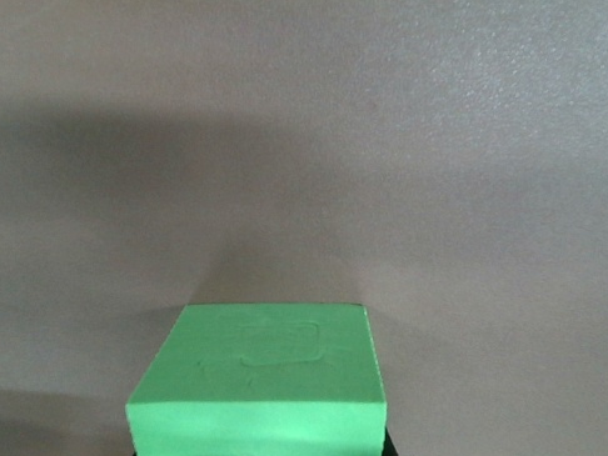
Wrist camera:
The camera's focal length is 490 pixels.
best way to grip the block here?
By two opposite sides, gently

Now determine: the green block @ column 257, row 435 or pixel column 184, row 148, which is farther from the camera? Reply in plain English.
Pixel column 184, row 148 is deeper.

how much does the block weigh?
Can't tell its weight from a photo.

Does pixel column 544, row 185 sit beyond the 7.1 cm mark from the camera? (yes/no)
yes

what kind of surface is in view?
A plain greyish-brown, slightly shiny surface

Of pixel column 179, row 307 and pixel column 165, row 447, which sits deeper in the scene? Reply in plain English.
Pixel column 179, row 307 is the more distant one.

